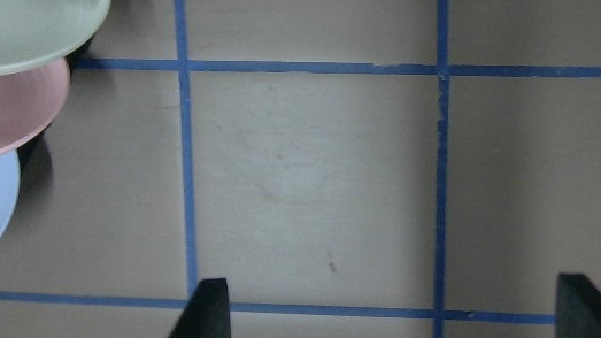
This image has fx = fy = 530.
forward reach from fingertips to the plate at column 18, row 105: 27.1 cm.
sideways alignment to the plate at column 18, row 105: 28.0 cm to the left.
